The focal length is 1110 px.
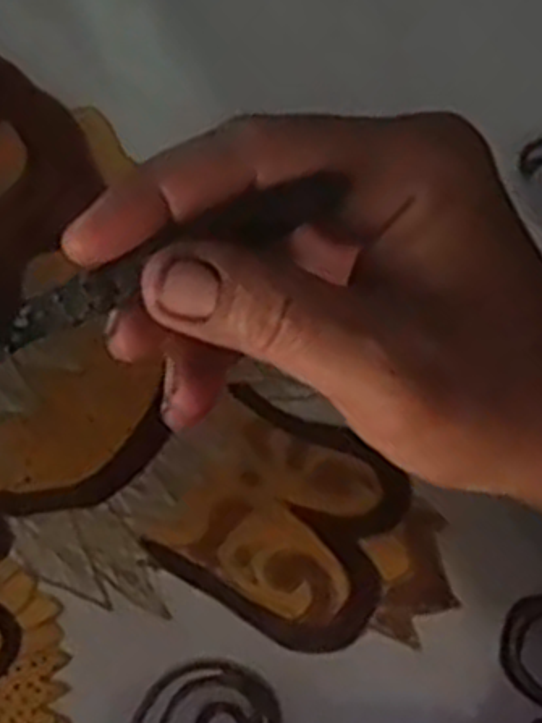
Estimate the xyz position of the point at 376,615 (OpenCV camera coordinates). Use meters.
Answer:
(0.033, 0.080, 0.349)

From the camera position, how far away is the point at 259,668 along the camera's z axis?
0.333 meters

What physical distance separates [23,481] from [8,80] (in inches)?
5.94

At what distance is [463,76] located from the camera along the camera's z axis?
1.633 feet

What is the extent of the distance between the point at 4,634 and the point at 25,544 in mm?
29

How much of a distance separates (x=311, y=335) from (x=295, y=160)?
44 mm

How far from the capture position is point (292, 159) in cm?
27.6

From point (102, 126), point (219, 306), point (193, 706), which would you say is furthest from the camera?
point (102, 126)

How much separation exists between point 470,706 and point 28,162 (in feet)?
0.770

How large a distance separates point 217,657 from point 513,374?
12.7cm

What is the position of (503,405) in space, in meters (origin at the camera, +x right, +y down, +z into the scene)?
(0.056, 0.011, 0.274)

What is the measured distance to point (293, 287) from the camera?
0.266 metres

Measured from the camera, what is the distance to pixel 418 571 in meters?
0.358

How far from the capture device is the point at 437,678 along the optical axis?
1.142 feet

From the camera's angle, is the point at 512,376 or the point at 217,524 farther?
the point at 217,524

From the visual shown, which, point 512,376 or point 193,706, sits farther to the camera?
point 193,706

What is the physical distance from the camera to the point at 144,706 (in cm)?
32.0

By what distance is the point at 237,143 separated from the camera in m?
0.275

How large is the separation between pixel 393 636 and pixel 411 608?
0.036 ft

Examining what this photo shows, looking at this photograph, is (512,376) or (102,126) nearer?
(512,376)

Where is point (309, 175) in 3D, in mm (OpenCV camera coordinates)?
(9, -45, 277)

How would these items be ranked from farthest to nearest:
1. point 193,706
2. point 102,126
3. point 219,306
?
point 102,126 > point 193,706 > point 219,306

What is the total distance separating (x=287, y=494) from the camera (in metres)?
0.362
